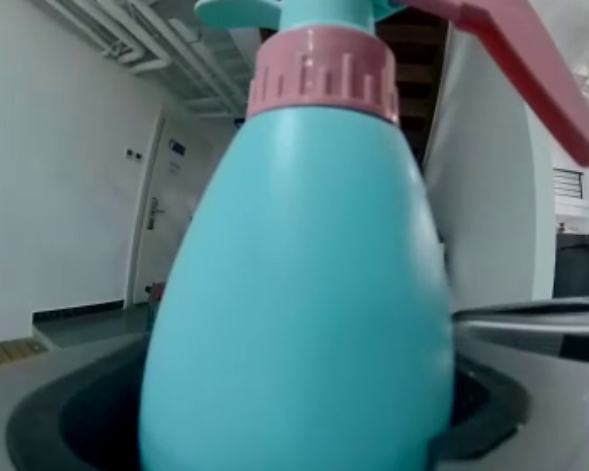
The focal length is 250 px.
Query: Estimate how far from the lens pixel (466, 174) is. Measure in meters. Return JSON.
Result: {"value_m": 1.43}
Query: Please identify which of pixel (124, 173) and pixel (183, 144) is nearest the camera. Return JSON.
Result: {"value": "pixel (124, 173)"}
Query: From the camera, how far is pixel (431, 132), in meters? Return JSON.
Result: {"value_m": 2.22}
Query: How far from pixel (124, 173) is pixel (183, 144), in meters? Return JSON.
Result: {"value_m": 0.90}
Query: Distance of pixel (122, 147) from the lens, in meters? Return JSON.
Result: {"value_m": 1.95}
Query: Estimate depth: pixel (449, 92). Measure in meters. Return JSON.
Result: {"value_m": 1.64}
